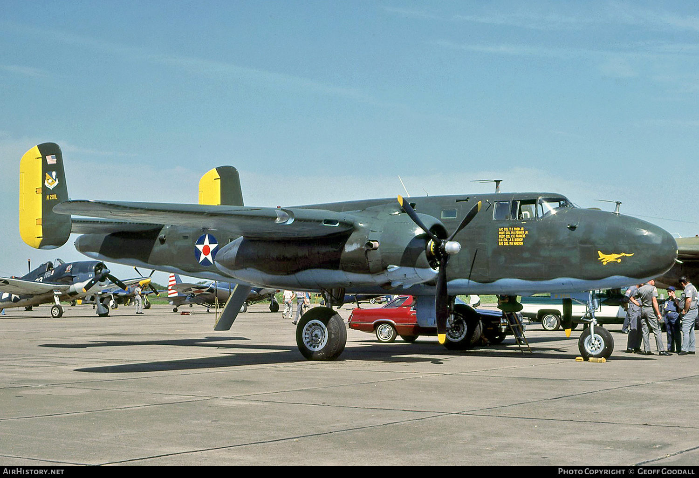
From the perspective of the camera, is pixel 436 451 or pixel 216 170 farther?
pixel 216 170

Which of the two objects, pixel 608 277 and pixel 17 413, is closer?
pixel 17 413

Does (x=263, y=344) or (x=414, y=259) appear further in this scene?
(x=263, y=344)

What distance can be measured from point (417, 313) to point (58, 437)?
38.1ft

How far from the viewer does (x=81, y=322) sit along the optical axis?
1607 inches

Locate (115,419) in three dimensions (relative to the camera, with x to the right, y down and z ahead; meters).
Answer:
(-3.05, 2.34, 9.61)

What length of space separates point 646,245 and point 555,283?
215cm

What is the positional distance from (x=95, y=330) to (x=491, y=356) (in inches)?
750

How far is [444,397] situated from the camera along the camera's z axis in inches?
456

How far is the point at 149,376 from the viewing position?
14.7 meters

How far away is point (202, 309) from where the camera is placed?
70.4 meters

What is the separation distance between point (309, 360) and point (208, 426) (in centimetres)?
870

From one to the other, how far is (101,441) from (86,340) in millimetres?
18423

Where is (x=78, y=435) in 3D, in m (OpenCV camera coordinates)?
(-3.09, 2.25, 8.42)

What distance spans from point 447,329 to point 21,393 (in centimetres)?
1252

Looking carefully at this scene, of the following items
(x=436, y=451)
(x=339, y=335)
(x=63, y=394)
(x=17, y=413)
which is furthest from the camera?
(x=339, y=335)

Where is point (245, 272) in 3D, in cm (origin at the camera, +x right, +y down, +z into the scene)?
(-259, 84, 1836)

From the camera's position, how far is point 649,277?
16047mm

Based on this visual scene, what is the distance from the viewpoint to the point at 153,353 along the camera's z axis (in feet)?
66.9

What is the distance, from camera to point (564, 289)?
55.8 feet

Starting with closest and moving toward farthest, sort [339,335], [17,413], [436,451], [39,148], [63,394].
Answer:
[436,451] → [17,413] → [63,394] → [339,335] → [39,148]

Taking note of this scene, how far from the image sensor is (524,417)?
9688 mm

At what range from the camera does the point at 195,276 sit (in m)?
21.4
